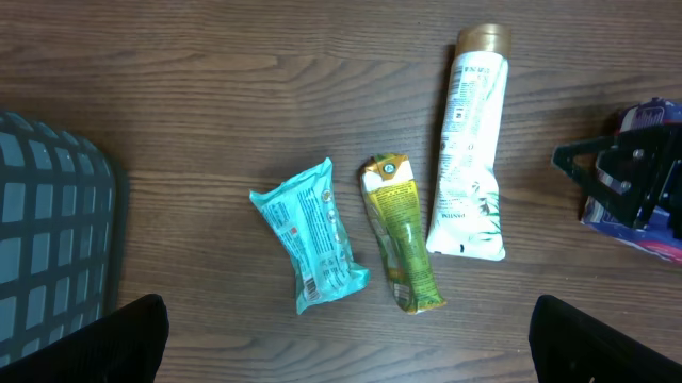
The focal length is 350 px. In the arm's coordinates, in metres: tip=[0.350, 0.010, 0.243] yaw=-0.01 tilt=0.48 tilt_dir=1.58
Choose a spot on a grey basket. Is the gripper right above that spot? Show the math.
Grey basket: at (62, 201)
Where the gripper would land: (343, 235)
Error right in the picture ~ -0.201 m
Error up in the picture ~ 0.028 m
Picture right, in the arm's axes = (cos(yaw), sin(yaw)) = (cos(-0.01), sin(-0.01)) = (1.000, -0.010)
Picture up, in the arm's axes = (-sin(yaw), cos(yaw)) = (0.010, 1.000)
Move = error right * picture right + error up * picture up = -0.201 * (1.000, -0.010) + 0.028 * (0.010, 1.000) = (-0.201, 0.030) m
Goal = tip + move = (0.350, 0.010) + (-0.201, 0.030) = (0.149, 0.040) m
Distance to move = sqrt((-0.201)**2 + 0.030**2) = 0.203 m
Lined up (within 0.02 m)? 0.203 >= 0.02, so no
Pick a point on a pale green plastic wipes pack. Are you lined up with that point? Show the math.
Pale green plastic wipes pack: at (296, 207)
Where the gripper would land: (343, 235)
Error right in the picture ~ -0.042 m
Error up in the picture ~ 0.025 m
Picture right, in the arm's axes = (cos(yaw), sin(yaw)) = (cos(-0.01), sin(-0.01)) = (1.000, -0.010)
Picture up, in the arm's axes = (-sin(yaw), cos(yaw)) = (0.010, 1.000)
Move = error right * picture right + error up * picture up = -0.042 * (1.000, -0.010) + 0.025 * (0.010, 1.000) = (-0.042, 0.025) m
Goal = tip + move = (0.350, 0.010) + (-0.042, 0.025) = (0.308, 0.035) m
Distance to move = sqrt((-0.042)**2 + 0.025**2) = 0.049 m
Lined up (within 0.02 m)? 0.049 >= 0.02, so no
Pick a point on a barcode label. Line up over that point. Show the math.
Barcode label: at (311, 287)
Where the gripper would land: (343, 235)
Error right in the picture ~ -0.029 m
Error up in the picture ~ -0.049 m
Picture right, in the arm's axes = (cos(yaw), sin(yaw)) = (cos(-0.01), sin(-0.01)) = (1.000, -0.010)
Picture up, in the arm's axes = (-sin(yaw), cos(yaw)) = (0.010, 1.000)
Move = error right * picture right + error up * picture up = -0.029 * (1.000, -0.010) + (-0.049) * (0.010, 1.000) = (-0.029, -0.049) m
Goal = tip + move = (0.350, 0.010) + (-0.029, -0.049) = (0.321, -0.039) m
Distance to move = sqrt((-0.029)**2 + (-0.049)**2) = 0.057 m
Lined up already (within 0.02 m)? 0.057 >= 0.02, so no
